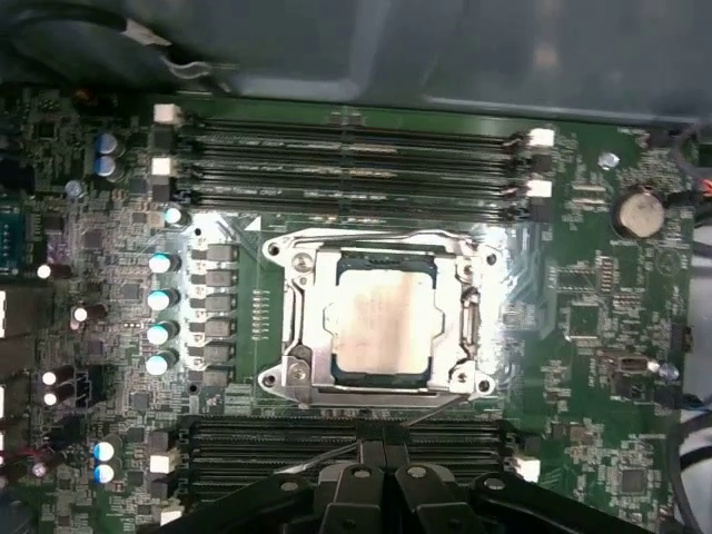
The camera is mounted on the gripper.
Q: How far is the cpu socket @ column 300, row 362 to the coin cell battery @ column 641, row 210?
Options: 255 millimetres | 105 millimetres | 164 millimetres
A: 164 millimetres
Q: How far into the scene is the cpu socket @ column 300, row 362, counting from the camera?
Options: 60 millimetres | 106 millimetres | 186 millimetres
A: 186 millimetres
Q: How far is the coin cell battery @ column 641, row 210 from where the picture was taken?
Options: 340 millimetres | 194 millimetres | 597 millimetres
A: 194 millimetres
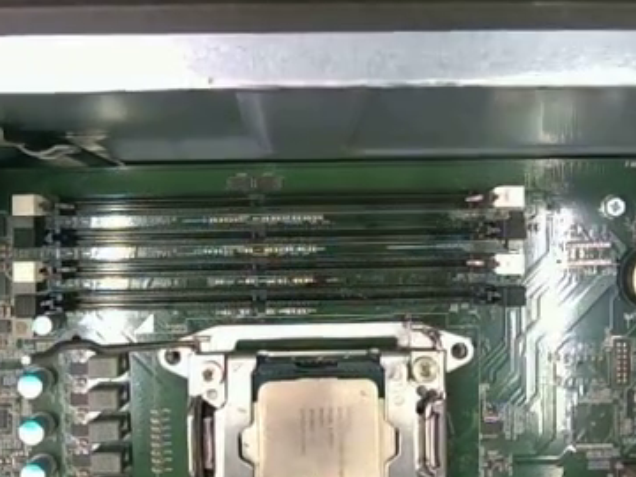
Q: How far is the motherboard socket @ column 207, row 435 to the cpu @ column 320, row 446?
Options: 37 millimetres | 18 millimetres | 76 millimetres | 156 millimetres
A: 37 millimetres
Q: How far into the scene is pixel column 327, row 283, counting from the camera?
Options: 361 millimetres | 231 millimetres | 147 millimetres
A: 231 millimetres
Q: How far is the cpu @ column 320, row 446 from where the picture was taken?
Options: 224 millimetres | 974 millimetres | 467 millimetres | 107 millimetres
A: 224 millimetres
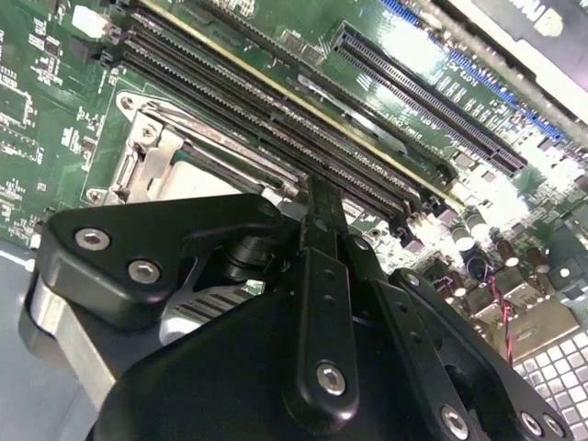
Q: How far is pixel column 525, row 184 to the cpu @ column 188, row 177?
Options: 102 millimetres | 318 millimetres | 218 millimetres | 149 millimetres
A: 149 millimetres
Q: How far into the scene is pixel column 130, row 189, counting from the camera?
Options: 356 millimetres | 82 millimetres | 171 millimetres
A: 171 millimetres
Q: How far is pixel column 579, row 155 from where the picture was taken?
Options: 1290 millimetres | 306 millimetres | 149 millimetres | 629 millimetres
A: 149 millimetres
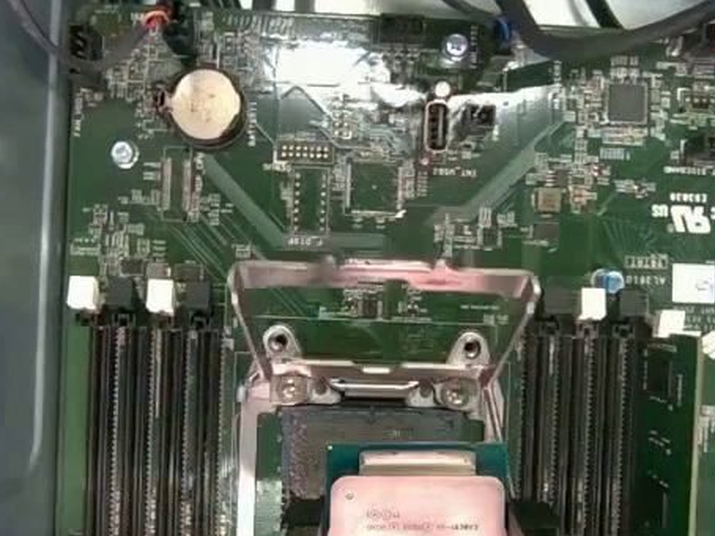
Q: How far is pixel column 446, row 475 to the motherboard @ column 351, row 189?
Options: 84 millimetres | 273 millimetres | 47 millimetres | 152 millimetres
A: 84 millimetres
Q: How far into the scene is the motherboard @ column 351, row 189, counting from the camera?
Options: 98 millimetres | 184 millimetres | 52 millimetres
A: 184 millimetres
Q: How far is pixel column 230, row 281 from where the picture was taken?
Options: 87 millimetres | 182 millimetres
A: 182 millimetres
